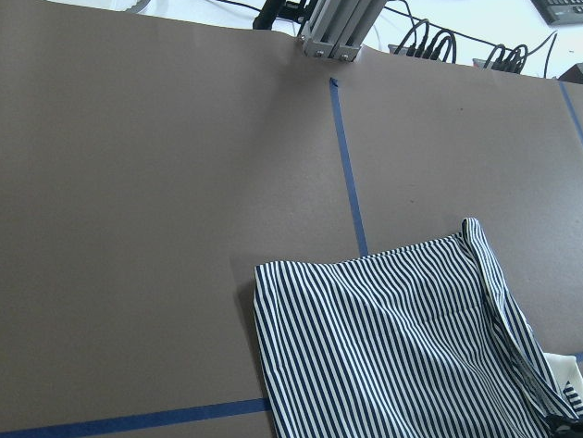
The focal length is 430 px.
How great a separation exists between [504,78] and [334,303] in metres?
0.454

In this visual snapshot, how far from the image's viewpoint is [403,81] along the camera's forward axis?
553 millimetres

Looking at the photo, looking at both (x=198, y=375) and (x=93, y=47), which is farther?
(x=93, y=47)

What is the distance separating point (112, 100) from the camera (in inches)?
16.39

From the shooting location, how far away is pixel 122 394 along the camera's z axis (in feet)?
1.059

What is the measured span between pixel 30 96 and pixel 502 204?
1.708ft

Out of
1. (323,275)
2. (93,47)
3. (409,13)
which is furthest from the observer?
(409,13)

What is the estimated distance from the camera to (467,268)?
17.87 inches

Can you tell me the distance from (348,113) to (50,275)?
348 millimetres

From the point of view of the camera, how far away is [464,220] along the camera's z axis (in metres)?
0.477

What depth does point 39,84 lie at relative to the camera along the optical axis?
1.309 ft

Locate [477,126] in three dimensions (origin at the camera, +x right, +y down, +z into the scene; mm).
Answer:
(246, -122, 566)

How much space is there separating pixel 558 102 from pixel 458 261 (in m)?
0.366

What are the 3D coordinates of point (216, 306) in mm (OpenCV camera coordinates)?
(-65, 75, 370)

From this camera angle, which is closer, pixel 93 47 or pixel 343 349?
pixel 343 349

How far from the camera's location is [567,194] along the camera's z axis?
0.568 meters

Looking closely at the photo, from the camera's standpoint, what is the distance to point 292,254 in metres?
0.412

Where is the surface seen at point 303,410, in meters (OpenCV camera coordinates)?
(0.010, 0.159, 0.357)

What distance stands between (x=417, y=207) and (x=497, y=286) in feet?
0.384

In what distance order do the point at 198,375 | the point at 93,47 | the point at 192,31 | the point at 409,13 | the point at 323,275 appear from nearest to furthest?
the point at 198,375 → the point at 323,275 → the point at 93,47 → the point at 192,31 → the point at 409,13

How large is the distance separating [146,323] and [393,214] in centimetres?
27.4

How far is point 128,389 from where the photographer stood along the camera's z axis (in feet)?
1.067
